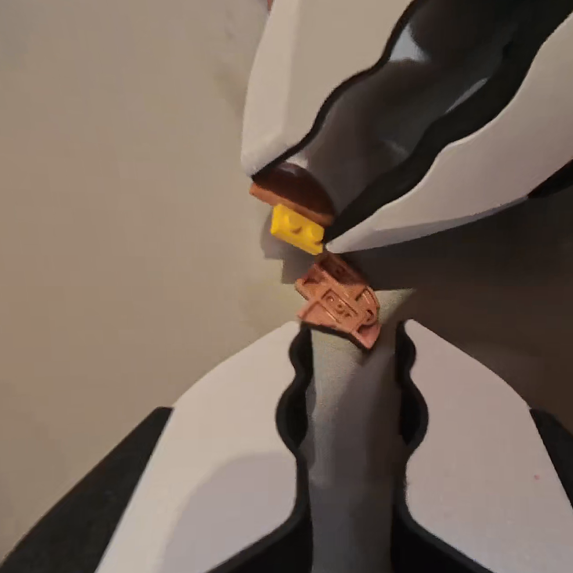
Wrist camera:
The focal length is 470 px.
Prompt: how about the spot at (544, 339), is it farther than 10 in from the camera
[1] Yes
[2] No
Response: 2

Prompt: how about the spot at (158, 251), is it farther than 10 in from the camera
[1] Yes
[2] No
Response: 2

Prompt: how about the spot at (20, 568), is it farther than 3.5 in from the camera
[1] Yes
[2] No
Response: 2

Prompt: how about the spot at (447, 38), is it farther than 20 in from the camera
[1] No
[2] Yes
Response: 1

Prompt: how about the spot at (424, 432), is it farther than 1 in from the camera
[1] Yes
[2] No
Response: 1

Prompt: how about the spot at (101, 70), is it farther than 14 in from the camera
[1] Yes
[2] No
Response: 2

